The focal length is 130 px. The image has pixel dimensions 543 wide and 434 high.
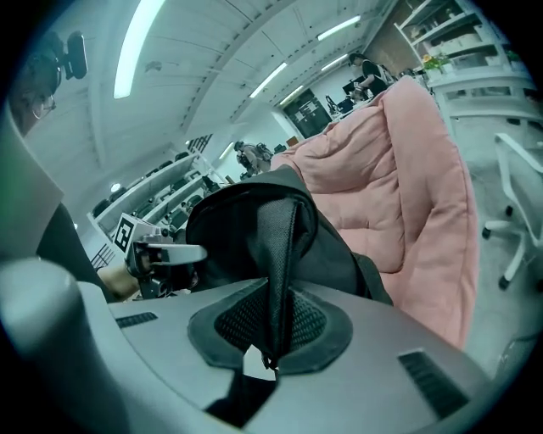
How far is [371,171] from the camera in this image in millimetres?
318

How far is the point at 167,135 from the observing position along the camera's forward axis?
212.7 cm

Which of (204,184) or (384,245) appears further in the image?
(204,184)

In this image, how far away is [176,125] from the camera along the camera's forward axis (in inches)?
84.43

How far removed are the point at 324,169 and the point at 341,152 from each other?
8.6 centimetres

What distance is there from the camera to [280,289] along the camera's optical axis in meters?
0.098

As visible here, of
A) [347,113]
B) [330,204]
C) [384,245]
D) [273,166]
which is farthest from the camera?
[347,113]

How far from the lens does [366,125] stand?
27.1 centimetres

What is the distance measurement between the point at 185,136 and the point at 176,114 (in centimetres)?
72.7

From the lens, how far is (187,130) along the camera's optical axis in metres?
2.478

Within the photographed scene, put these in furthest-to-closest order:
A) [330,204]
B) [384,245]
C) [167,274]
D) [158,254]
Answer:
[330,204], [384,245], [167,274], [158,254]

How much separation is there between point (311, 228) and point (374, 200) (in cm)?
36.7

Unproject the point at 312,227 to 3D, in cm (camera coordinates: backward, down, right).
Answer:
(-11.7, 1.0, 3.8)

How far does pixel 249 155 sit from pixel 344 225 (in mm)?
2520

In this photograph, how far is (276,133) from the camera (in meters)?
4.492

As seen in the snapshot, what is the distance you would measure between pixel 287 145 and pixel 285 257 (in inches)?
213.97

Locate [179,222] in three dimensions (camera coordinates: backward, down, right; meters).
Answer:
(-1.693, 0.089, -1.403)

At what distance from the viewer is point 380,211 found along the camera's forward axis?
0.326 m

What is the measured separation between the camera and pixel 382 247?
32.6 centimetres

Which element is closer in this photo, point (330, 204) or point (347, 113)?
point (330, 204)

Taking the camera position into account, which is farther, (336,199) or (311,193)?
(311,193)

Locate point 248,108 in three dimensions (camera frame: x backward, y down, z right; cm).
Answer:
(-356.8, -371.9, -82.0)

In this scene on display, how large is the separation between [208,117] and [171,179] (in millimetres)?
2124
